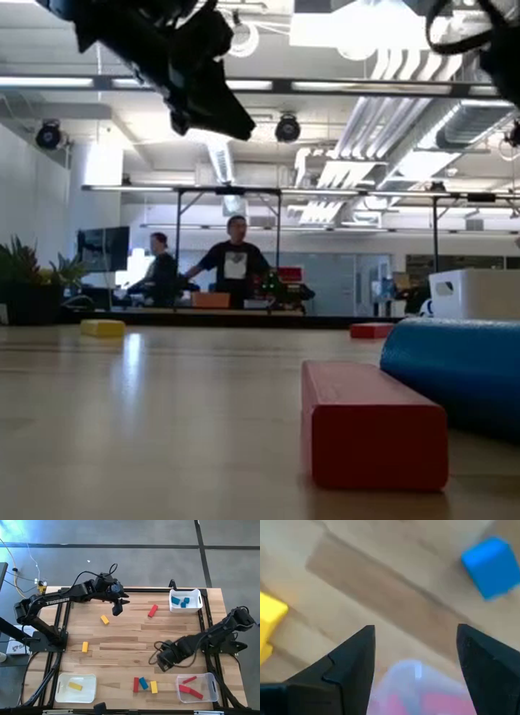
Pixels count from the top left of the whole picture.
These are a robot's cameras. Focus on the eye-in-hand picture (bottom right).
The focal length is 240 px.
<question>What would you say the width of the blue cube at <492, 566> is?</question>
<answer>3.0 cm.</answer>
